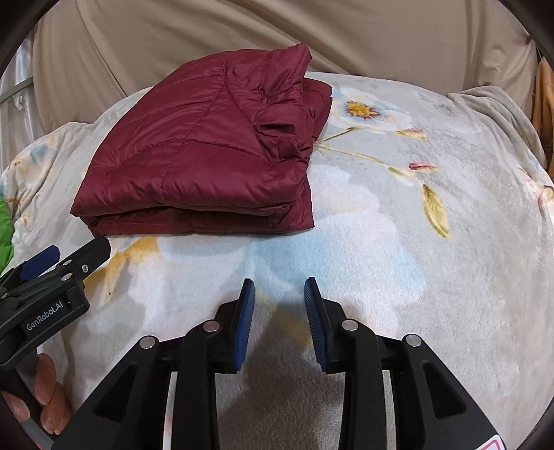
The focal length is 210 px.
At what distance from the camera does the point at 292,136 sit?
0.606 feet

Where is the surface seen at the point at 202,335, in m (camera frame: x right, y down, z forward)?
(-0.029, 0.040, 0.072)

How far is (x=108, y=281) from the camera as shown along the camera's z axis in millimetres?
173

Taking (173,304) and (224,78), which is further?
(224,78)

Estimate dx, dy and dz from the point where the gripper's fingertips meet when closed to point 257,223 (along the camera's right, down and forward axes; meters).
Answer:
(-0.020, -0.044, 0.059)

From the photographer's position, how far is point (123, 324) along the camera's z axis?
0.480 feet

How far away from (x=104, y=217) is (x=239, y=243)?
6.77 inches

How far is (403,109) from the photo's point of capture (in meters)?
0.36

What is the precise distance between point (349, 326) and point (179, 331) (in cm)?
13.7

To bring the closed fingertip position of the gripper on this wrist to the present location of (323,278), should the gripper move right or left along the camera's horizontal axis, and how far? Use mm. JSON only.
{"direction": "right", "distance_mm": 36}

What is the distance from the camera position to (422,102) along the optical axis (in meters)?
0.40

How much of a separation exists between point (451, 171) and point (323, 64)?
1.571 ft

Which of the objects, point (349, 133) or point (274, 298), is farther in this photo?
point (349, 133)

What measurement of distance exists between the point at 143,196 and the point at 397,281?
0.780 ft

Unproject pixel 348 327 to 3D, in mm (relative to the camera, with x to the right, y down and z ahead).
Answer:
(27, 38, 75)

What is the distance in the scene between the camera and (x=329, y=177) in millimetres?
248

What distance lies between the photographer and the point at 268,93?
224 millimetres

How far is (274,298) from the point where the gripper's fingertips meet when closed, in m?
0.04

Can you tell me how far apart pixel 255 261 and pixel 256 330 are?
60mm

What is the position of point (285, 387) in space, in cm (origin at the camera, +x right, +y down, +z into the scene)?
(0.4, 10.8, 12.1)

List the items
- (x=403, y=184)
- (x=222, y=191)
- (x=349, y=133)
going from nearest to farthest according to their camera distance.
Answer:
1. (x=222, y=191)
2. (x=403, y=184)
3. (x=349, y=133)

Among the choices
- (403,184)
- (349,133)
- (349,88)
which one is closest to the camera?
(403,184)

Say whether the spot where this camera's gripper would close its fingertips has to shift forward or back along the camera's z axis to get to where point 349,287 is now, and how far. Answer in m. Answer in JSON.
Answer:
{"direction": "forward", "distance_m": 0.037}

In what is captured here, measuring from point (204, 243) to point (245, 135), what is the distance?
0.361 ft

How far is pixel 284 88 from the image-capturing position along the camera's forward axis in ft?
0.73

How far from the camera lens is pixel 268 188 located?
15.6cm
